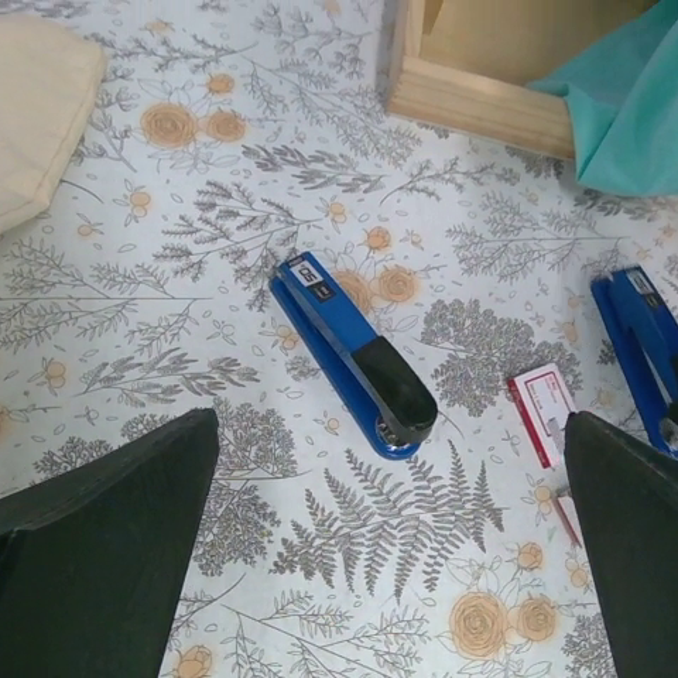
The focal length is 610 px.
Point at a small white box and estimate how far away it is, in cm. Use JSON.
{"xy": [541, 396], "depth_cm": 43.9}
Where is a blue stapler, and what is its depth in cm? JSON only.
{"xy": [387, 399], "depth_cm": 36.1}
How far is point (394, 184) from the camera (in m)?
0.479
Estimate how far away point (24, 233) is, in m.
0.392
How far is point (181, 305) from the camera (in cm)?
40.4
